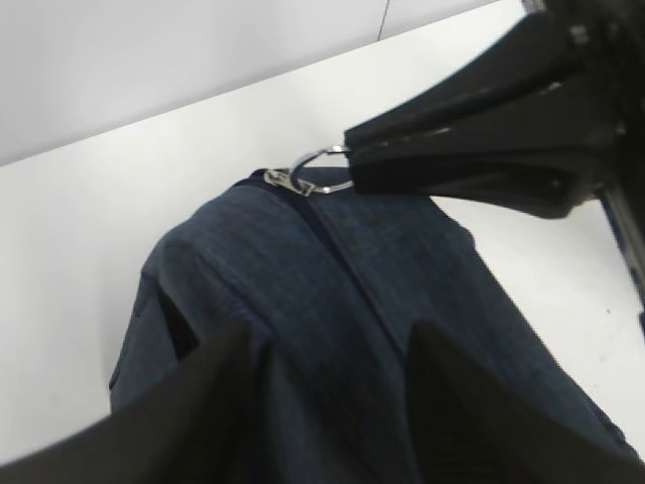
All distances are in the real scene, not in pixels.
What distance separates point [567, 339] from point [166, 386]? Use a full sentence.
The distance separating point [567, 339] and point [166, 386] is roughly 29.4 centimetres.

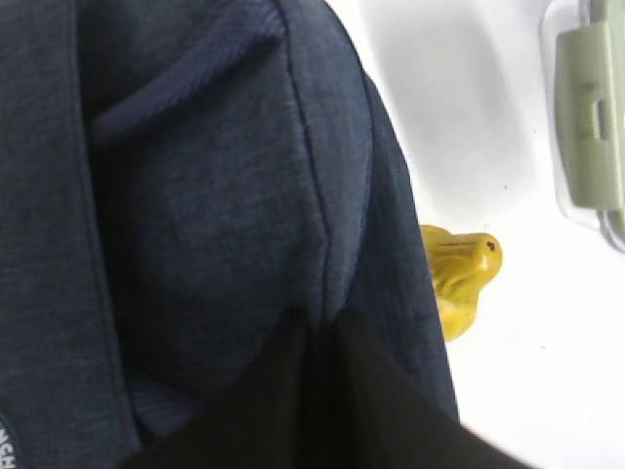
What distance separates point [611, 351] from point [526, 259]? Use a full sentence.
The distance separating point [611, 351] and point [526, 259] is roughly 10.3 centimetres.

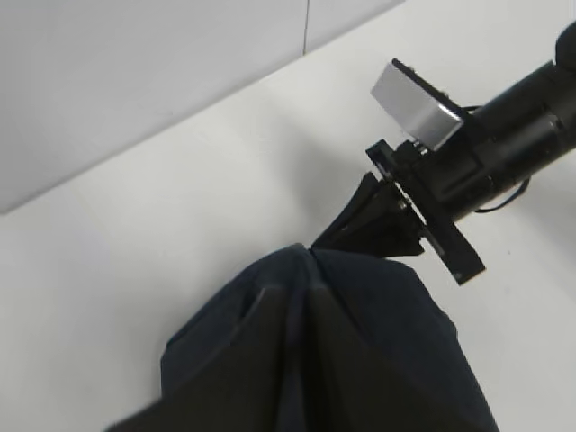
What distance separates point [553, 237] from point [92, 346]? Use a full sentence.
The distance separating point [553, 237] and point [92, 346] is roughly 40.4 centimetres.

